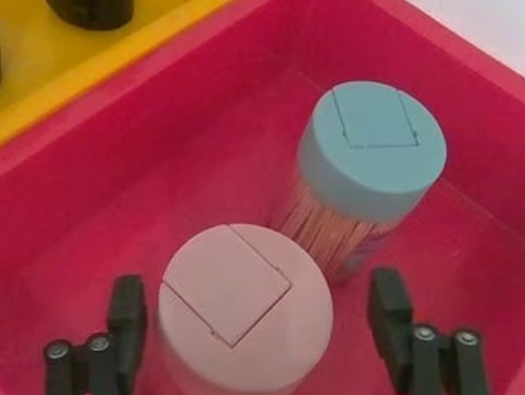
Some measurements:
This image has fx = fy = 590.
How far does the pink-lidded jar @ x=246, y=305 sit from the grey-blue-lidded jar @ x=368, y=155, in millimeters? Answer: That's roughly 70 millimeters.
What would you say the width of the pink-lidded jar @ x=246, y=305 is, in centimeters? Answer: 4.8 centimeters wide.
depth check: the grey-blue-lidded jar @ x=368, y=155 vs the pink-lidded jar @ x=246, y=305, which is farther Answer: The grey-blue-lidded jar is more distant.
